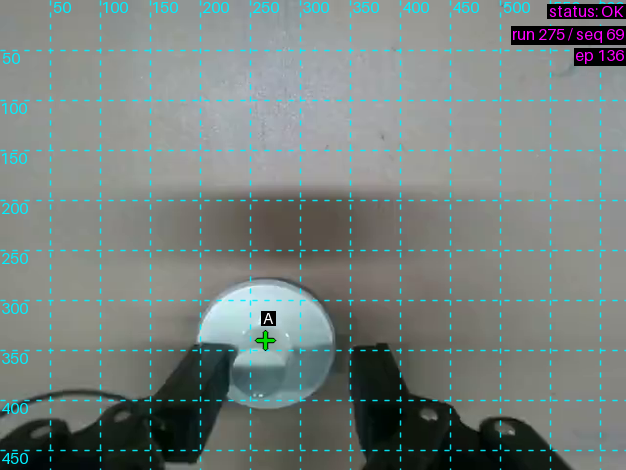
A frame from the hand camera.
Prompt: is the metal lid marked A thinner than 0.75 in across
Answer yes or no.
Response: No.

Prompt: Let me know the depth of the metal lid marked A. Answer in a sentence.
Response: The metal lid marked A sits about 5.8 in away.

